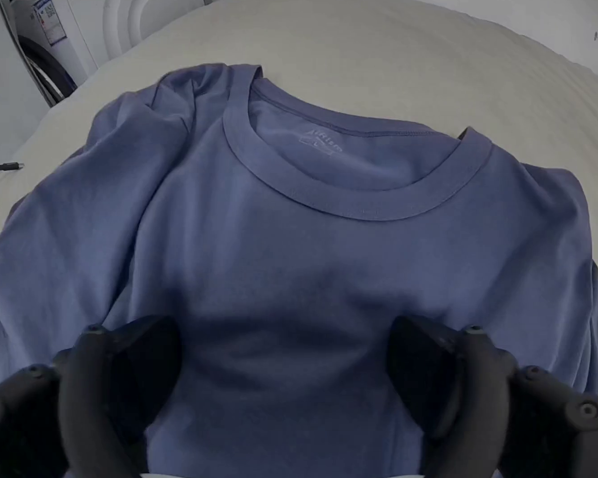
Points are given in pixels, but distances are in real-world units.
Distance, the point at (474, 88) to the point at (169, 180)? The distance is about 288 mm.
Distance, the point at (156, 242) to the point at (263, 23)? The distance is about 334 mm.
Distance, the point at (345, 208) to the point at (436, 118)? The distance is about 102 mm.
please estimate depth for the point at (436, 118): The depth is 159 mm.
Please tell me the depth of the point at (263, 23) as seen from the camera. 268 mm, roughly.
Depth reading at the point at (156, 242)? 142 mm, roughly.
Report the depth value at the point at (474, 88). Approximately 182 mm.
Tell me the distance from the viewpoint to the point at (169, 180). Close to 160 mm.
